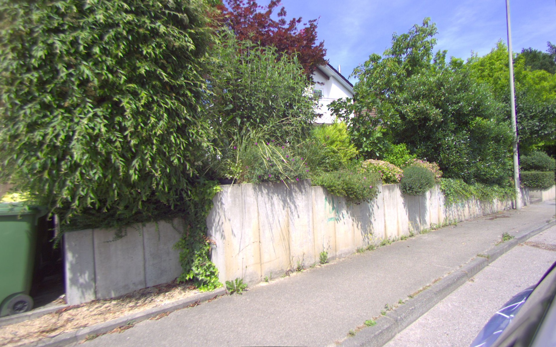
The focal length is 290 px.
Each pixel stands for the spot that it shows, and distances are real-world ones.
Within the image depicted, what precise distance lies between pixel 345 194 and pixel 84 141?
3.63m

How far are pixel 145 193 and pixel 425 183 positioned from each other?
5230 mm

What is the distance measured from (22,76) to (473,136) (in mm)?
9518

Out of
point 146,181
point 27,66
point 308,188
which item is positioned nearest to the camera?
point 27,66

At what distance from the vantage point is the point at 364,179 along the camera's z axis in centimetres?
470

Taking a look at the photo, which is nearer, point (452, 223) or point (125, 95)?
point (125, 95)

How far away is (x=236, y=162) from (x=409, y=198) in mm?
4138

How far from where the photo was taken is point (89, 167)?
257 cm

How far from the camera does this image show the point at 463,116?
7.72 metres

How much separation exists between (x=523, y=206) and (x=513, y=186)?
2.71 feet

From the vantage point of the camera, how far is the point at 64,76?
2350 millimetres

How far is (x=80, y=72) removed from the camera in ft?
7.59

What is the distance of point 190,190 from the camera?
3410mm

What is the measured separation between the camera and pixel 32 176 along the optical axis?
2431mm

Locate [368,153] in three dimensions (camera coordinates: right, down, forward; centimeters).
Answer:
(253, -42, 770)

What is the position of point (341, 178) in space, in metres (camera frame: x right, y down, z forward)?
(1.03, 0.13, 4.44)

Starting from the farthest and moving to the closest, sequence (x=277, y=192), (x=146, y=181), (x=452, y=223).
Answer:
1. (x=452, y=223)
2. (x=277, y=192)
3. (x=146, y=181)

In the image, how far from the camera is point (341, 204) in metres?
4.62

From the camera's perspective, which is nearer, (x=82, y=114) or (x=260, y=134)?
(x=82, y=114)

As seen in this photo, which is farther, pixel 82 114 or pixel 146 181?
pixel 146 181

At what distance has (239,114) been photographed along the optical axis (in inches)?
169

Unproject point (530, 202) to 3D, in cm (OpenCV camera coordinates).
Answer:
(1021, 124, 1146)

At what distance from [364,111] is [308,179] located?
4251mm
